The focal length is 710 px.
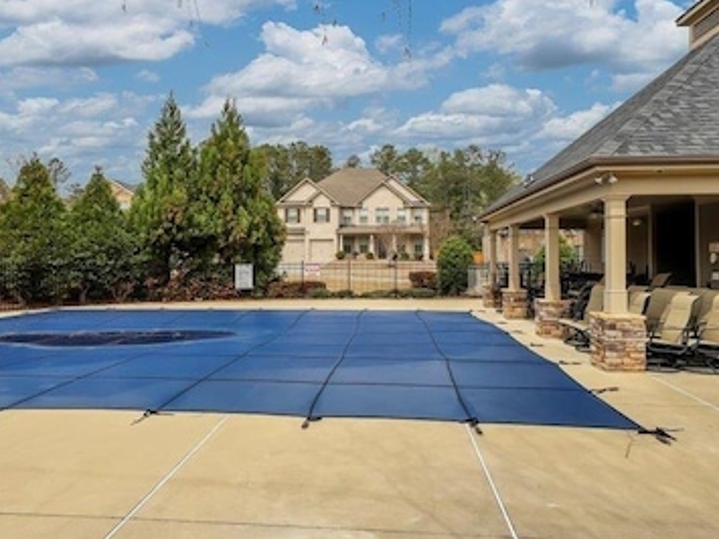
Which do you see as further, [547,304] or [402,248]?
[402,248]

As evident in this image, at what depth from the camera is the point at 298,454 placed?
5.63m

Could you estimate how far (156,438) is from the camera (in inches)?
238

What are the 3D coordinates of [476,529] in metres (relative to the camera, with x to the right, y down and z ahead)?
(0.65, 1.48, 4.22)

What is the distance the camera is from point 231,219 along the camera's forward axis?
23.5 m

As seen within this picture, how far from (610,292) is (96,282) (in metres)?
16.9

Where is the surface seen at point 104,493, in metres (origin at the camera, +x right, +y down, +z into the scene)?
(-1.71, 1.49, 4.70)

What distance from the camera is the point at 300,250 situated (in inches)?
2008

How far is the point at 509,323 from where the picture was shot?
646 inches

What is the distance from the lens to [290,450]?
18.8 feet

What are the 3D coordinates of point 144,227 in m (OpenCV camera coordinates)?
(-7.25, -1.40, 23.15)

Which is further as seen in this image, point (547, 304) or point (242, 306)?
point (242, 306)

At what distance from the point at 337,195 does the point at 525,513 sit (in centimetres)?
4811

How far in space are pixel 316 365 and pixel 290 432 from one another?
3.60 meters

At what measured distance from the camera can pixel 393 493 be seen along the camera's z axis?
4.80 meters

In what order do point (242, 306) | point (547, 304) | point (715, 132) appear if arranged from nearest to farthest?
point (715, 132), point (547, 304), point (242, 306)

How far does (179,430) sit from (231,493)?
176cm

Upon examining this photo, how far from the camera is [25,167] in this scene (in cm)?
2090

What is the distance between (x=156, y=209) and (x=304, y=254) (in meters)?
27.8

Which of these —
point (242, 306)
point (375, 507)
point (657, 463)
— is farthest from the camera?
point (242, 306)

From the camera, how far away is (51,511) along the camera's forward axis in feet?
14.3

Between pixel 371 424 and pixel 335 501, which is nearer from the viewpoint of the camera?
pixel 335 501

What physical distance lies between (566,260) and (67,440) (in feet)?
82.1
